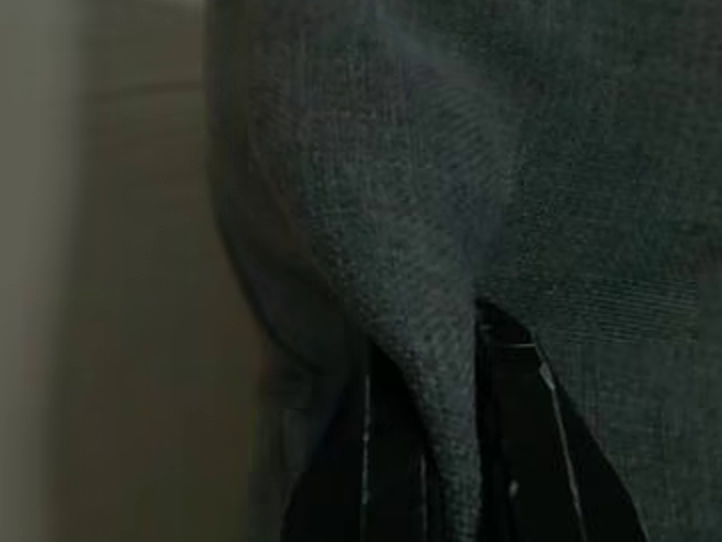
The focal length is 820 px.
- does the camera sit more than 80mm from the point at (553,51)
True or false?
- true
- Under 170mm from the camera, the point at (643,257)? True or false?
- true
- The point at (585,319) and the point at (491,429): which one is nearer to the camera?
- the point at (491,429)
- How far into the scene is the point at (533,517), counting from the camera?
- 70mm
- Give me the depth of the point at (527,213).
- 111mm
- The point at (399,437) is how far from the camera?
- 77mm
